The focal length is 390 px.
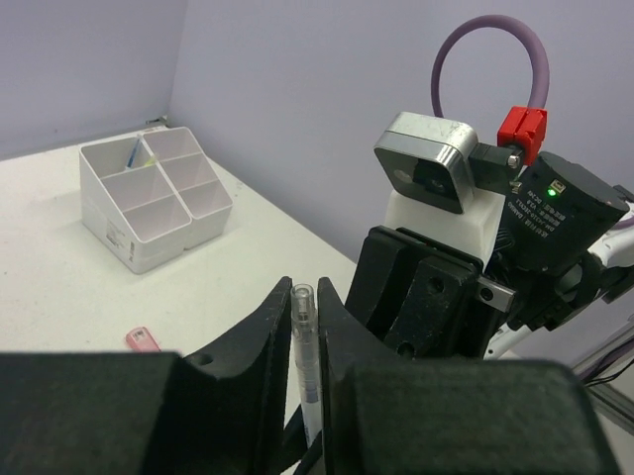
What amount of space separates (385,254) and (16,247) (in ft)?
1.85

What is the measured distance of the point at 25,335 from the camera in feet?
1.47

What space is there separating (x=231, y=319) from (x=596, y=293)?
461 millimetres

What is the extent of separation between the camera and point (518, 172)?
0.16 meters

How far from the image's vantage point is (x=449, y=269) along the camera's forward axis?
0.17 m

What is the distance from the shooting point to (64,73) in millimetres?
673

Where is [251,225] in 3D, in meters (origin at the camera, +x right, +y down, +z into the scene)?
(-0.141, -0.030, 0.759)

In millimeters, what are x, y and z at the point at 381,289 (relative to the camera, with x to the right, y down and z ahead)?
(28, 24, 187)

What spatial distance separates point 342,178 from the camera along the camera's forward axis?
791mm

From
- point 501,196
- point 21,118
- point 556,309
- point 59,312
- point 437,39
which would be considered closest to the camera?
point 501,196

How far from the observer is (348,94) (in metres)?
0.71

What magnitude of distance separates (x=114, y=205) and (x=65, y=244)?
0.11 m

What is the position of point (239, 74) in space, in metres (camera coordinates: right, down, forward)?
(-0.176, -0.348, 0.807)

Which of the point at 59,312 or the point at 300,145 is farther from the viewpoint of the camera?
the point at 300,145

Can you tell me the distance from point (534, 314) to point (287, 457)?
21.2 cm

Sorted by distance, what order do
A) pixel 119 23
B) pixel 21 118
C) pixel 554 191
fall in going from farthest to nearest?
pixel 119 23 → pixel 21 118 → pixel 554 191

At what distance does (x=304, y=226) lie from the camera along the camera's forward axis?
0.88 metres

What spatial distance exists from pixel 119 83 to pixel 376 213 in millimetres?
587

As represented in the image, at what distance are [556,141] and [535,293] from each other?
0.42 m

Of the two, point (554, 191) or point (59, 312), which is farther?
point (59, 312)

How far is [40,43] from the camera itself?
60.9 cm

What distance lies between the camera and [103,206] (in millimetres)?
540

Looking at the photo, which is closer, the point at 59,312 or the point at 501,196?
the point at 501,196
